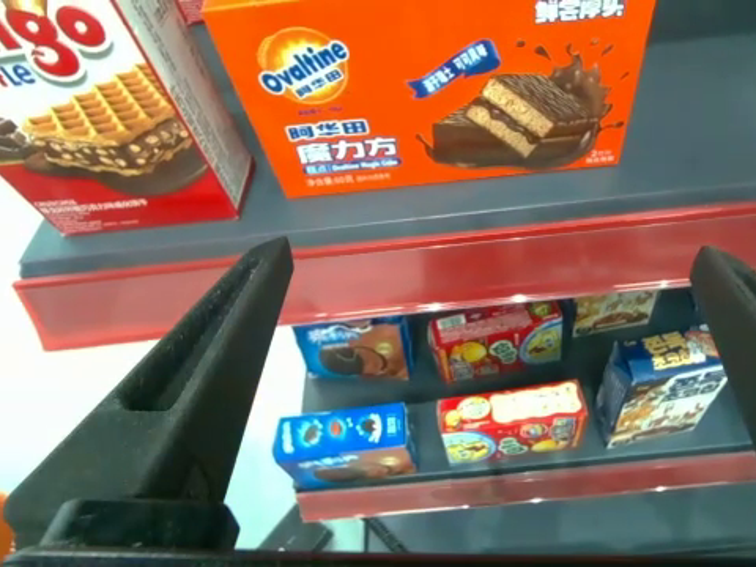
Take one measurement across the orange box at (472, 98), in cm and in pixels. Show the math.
Real span ≈ 17.2 cm
Edge pixels: (240, 98), (632, 98)
Span in pixels = 632 - 240 = 392 px
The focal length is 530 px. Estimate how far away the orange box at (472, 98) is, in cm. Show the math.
Distance from the camera = focal length * real span / span in pixels = 530 * 17.2 / 392 = 23.3 cm
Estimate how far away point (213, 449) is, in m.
0.089
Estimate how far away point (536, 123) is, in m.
0.241
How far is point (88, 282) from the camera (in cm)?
25.7
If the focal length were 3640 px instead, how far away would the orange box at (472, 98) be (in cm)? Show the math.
Distance from the camera = focal length * real span / span in pixels = 3640 * 17.2 / 392 = 159.7 cm
